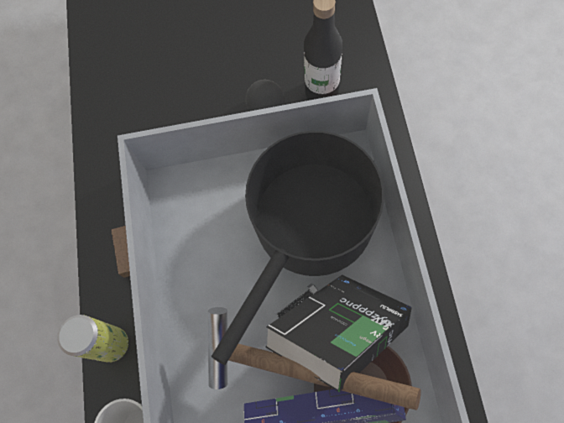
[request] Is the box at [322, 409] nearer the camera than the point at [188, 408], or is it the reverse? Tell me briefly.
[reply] Going with the box at [322, 409].
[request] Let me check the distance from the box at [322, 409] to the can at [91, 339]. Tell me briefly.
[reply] About 31.0cm.
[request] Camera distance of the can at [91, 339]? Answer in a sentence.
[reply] The depth is 71.4cm.
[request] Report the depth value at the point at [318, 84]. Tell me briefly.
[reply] Around 89.5cm.
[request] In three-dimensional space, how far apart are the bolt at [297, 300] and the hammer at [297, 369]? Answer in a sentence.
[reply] I'd say 15.8cm.
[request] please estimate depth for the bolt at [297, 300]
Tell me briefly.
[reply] 83.3cm, roughly.
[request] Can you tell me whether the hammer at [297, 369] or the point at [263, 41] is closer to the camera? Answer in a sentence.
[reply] That would be the hammer at [297, 369].
